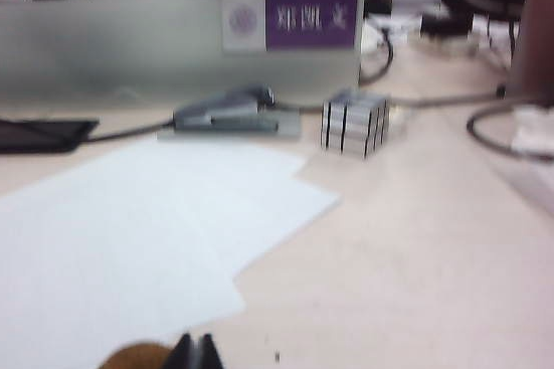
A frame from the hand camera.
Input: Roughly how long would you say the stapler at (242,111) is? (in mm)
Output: 157 mm, roughly.
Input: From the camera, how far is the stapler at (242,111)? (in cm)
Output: Looks like 57.5 cm.
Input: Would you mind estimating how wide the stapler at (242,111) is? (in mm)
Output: Close to 54 mm.
